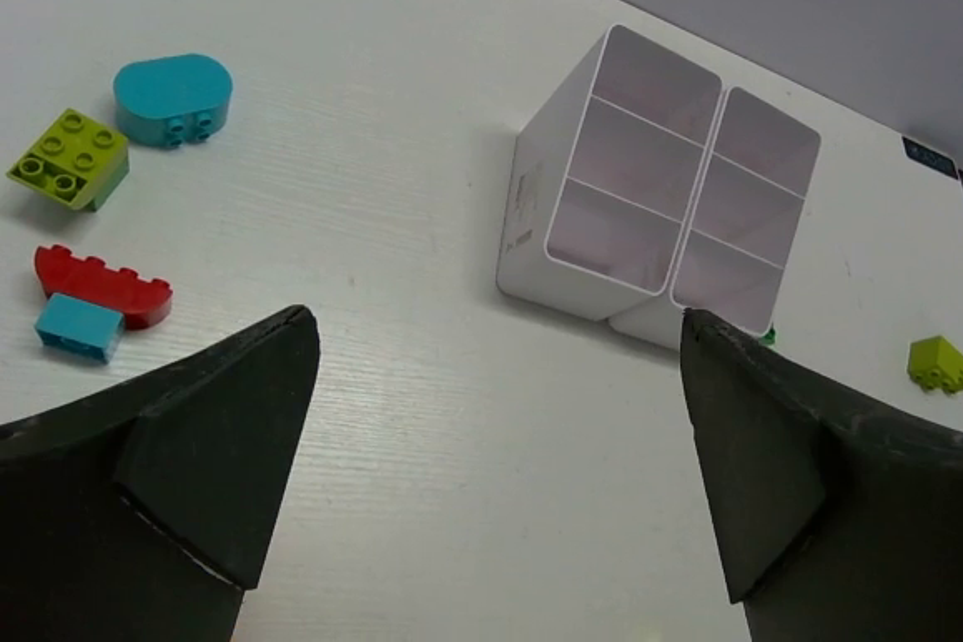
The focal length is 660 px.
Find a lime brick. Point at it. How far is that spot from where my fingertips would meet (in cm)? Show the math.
Where the fingertips would meet: pixel (496, 322), depth ≈ 14.9 cm
Lime brick: pixel (67, 157), depth ≈ 32.8 cm
Forward = object depth − fingertip depth = 32.8 − 14.9 = 17.9 cm
Right of the fingertips ≈ -22.5 cm
Down from the fingertips ≈ -6.3 cm
Straight-line distance = √(forward² + right² + down²) = √(17.9² + (-22.5)² + (-6.3)²) = 29.4 cm
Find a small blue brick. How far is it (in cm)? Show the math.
Position in the image: (79, 326)
Edges: (71, 351), (87, 302)
Apparent size = √((87 − 71)² + (351 − 302)²) = 52 px
Real size ≈ 2.6 cm
Depth = focal length × real size / apparent size = 660 × 2.6 / 52 = 33.0 cm
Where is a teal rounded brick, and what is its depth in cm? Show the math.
Position in the image: (172, 98)
Edges: (167, 56), (179, 145)
Apparent size = √((179 − 167)² + (145 − 56)²) = 90 px
Real size ≈ 5.2 cm
Depth = focal length × real size / apparent size = 660 × 5.2 / 90 = 38.1 cm
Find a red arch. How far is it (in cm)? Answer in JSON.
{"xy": [103, 285], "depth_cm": 32.3}
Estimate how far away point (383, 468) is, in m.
0.381
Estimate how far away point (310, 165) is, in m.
0.431
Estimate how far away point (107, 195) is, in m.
0.363
